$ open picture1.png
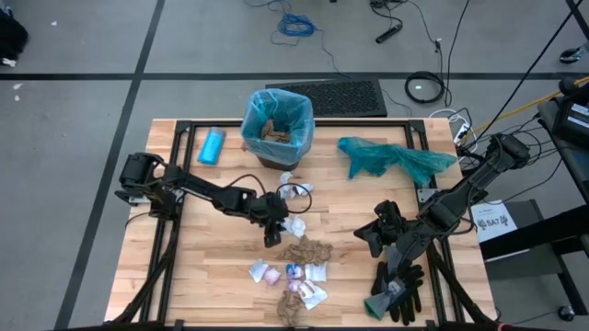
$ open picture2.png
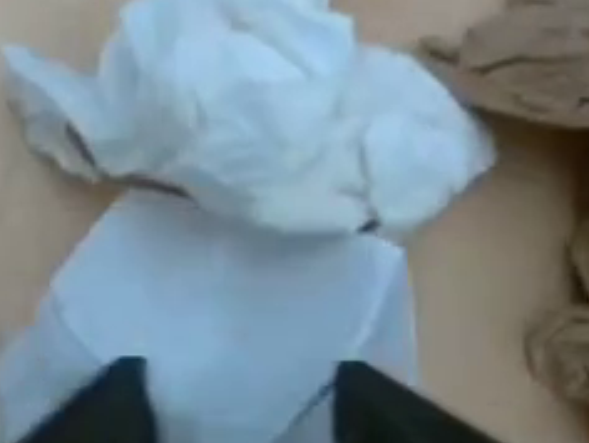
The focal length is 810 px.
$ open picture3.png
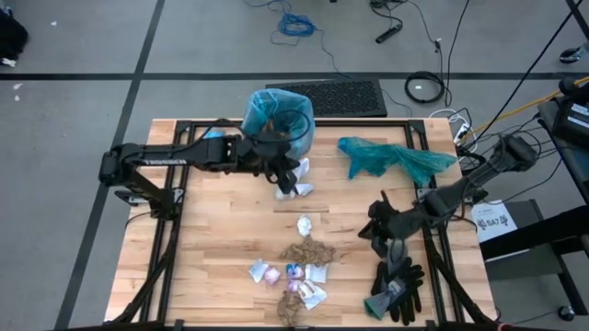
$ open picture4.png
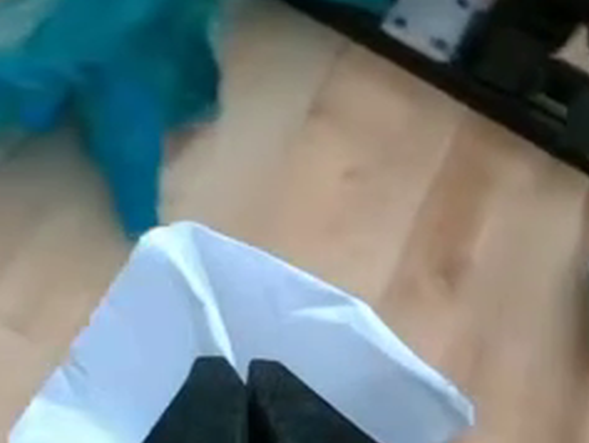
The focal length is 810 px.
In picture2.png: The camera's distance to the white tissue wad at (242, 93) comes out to 0.111 m.
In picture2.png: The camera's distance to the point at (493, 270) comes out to 0.153 m.
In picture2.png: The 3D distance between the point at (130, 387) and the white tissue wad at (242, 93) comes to 0.043 m.
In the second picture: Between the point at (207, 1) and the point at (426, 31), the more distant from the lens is the point at (426, 31).
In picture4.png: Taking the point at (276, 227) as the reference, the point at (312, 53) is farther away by 0.097 m.
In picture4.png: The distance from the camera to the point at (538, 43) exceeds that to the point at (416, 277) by 0.075 m.
